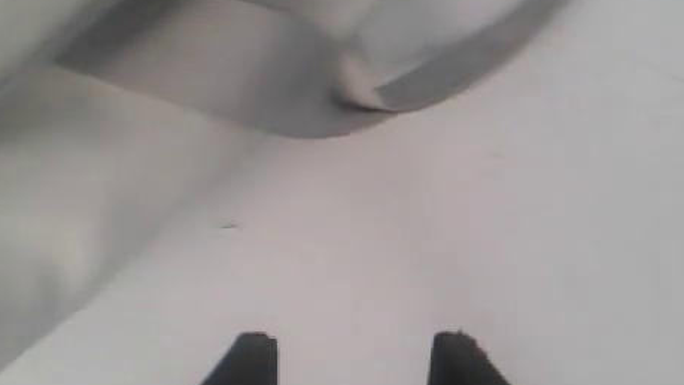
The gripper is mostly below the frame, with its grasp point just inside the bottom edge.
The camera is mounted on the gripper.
(1) Guess how far the bag located at [9, 217] is from the lens.
Options: 20.1 centimetres | 13.2 centimetres | 30.7 centimetres
Solution: 20.1 centimetres
(2) is it lined up with the bag located at [9, 217] within 4.4 centimetres or not
Options: No | Yes
Solution: No
